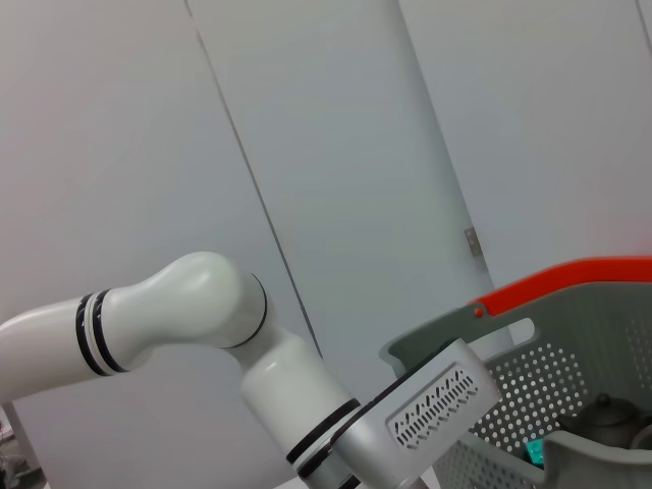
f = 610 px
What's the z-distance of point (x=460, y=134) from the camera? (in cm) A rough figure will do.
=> I'd estimate 78 centimetres.
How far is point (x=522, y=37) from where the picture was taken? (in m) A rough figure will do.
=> I'd say 0.62 metres.
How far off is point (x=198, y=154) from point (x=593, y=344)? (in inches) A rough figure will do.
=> I get 20 inches.
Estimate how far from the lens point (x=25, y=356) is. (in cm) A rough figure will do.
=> Estimated at 38 centimetres.
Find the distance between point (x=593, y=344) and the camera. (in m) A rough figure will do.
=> About 0.63 metres from the camera.
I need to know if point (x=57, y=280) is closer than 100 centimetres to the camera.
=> Yes
